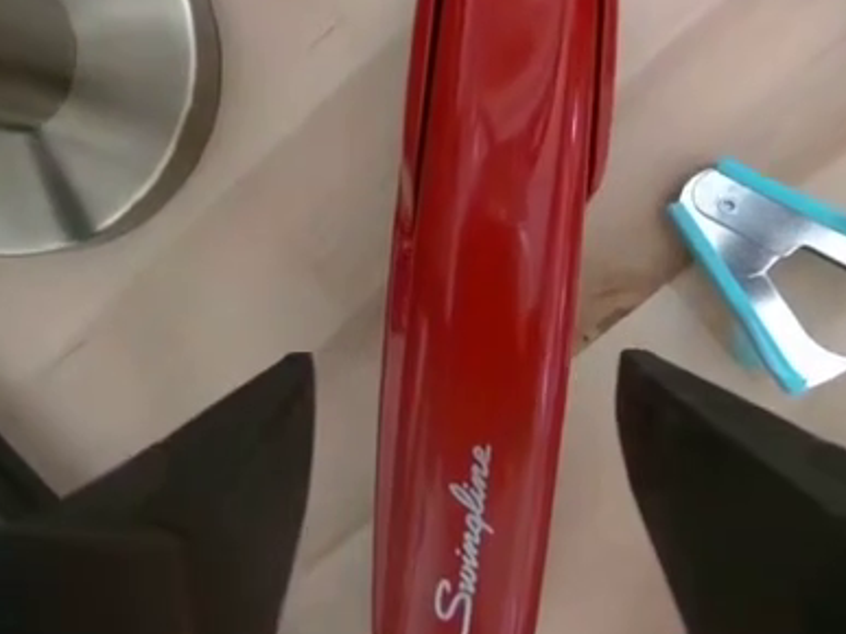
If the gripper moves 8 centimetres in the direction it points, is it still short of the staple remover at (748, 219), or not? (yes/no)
no
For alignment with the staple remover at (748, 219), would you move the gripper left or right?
right
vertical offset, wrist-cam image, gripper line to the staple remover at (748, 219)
0.7 centimetres up
